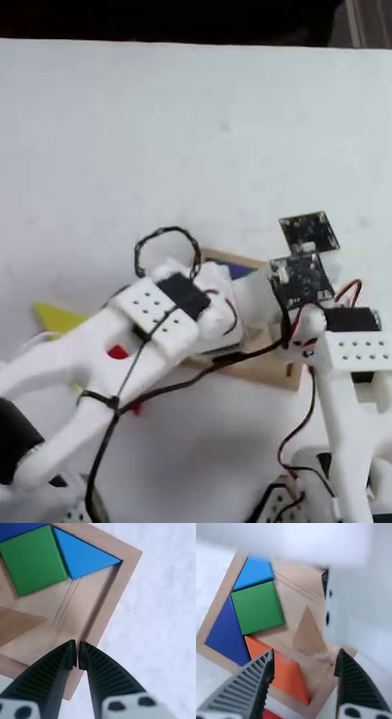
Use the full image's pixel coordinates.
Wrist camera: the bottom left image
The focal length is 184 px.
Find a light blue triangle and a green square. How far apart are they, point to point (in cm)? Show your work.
Light blue triangle: pixel (84, 555), depth ≈ 12.0 cm
Green square: pixel (31, 559), depth ≈ 11.8 cm
Offset in the image plane ≈ 3.4 cm
Depth offset = 12.0 - 11.8 = 0.2 cm
Straight-line distance = √(offset in the image plane² + depth offset²) = √(3.4² + 0.2²) = 3.4 cm
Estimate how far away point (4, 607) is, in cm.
13.2
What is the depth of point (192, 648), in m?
0.143
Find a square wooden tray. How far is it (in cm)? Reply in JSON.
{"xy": [112, 604], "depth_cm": 13.3}
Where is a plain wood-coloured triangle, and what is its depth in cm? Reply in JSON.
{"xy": [8, 625], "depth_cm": 13.5}
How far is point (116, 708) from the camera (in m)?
0.076
